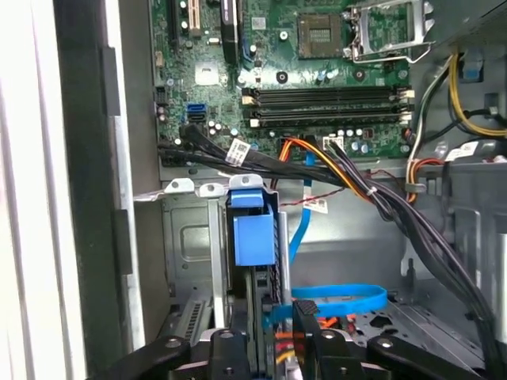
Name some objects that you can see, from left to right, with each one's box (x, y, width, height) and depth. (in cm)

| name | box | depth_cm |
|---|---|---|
| green motherboard | [151, 0, 258, 159] | 29.7 |
| black RAM slot | [166, 0, 13, 45] | 28.0 |
| blue plastic drive caddy | [231, 188, 45, 78] | 16.4 |
| black RAM slot | [242, 86, 159, 22] | 29.4 |
| black RAM slot | [246, 107, 164, 21] | 28.8 |
| yellow cable | [276, 350, 19, 15] | 17.1 |
| metal CPU socket bracket | [342, 0, 93, 63] | 29.6 |
| yellow cable | [449, 54, 56, 83] | 28.8 |

